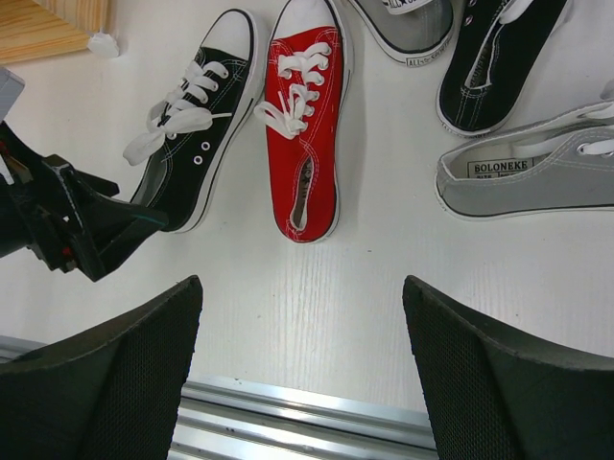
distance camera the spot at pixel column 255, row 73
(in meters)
roughly 0.386 meters
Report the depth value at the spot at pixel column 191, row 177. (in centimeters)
roughly 39.1 centimeters
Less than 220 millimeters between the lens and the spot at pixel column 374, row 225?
no
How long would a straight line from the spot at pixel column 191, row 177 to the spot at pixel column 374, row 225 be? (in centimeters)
roughly 19.5 centimeters
